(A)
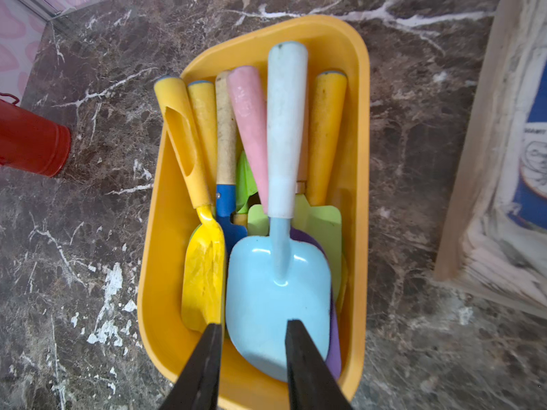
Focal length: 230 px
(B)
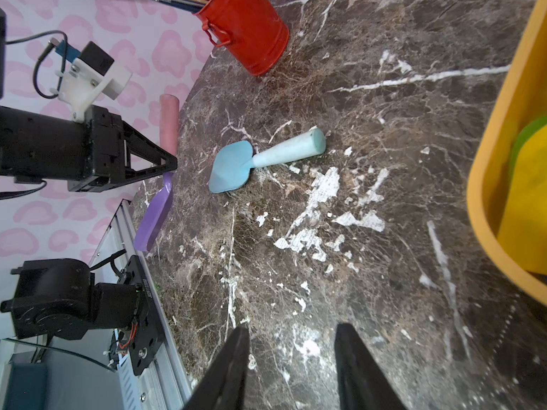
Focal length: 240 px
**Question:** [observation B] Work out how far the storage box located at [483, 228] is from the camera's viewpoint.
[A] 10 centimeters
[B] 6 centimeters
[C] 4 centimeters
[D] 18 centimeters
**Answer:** A

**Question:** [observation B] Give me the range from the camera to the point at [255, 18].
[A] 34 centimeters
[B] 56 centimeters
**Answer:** A

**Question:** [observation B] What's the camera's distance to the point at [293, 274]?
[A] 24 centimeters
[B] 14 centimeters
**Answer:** A

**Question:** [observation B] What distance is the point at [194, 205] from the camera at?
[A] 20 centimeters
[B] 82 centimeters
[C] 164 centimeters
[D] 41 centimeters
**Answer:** D

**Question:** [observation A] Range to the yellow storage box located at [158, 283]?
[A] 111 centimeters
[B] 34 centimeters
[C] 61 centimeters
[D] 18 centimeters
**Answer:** D

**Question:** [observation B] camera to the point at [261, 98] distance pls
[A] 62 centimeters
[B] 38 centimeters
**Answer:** B

